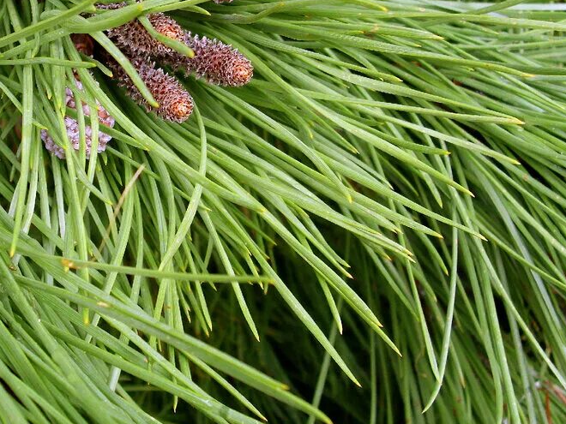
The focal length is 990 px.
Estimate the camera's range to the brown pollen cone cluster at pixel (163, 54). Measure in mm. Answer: about 232 mm
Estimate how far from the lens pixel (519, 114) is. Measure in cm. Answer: about 26.1 cm
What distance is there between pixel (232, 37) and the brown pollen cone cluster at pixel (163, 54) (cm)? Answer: about 1.7 cm
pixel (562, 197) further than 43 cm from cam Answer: no
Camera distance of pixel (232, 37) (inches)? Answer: about 9.2 in
